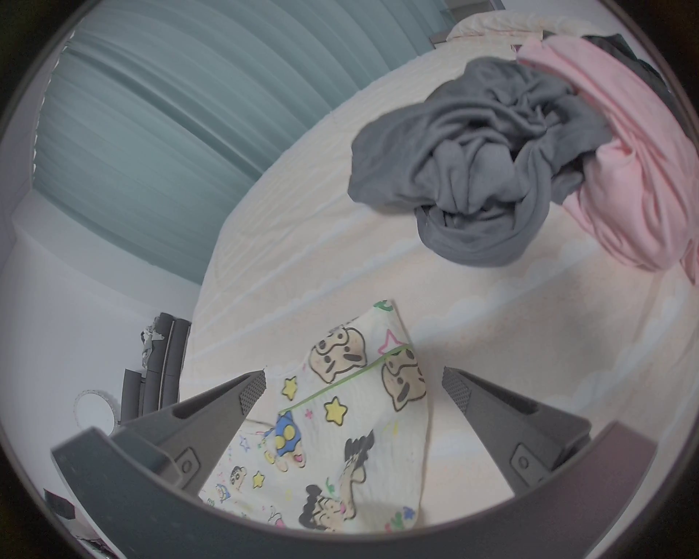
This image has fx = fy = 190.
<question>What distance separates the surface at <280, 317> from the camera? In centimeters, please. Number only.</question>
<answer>23.5</answer>
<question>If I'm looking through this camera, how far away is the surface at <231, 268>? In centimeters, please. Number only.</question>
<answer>47.9</answer>
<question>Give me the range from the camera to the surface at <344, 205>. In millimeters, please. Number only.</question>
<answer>250</answer>
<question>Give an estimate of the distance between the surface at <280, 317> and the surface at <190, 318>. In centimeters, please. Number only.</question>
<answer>224.7</answer>
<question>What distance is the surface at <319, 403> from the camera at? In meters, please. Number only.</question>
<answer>0.134</answer>
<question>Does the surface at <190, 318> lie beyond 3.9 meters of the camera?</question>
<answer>no</answer>
